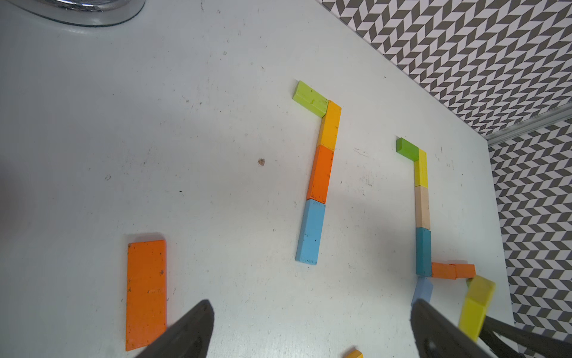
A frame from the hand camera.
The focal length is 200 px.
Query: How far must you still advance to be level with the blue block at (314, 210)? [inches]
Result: about 7.7 in
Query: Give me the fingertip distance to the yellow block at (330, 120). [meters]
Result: about 0.320 m
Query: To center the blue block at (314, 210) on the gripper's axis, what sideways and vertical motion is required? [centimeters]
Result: 2.1 cm to the right; 7.6 cm down
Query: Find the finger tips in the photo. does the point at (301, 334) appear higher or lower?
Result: lower
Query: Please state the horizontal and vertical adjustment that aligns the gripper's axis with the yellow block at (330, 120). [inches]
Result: 2.1 in to the right; 1.2 in up
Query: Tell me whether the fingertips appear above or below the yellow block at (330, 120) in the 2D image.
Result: below
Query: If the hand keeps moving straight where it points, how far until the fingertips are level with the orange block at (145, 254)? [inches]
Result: about 3.5 in
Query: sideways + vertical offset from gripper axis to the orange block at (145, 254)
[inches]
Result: 6.1 in to the left; 2.2 in down
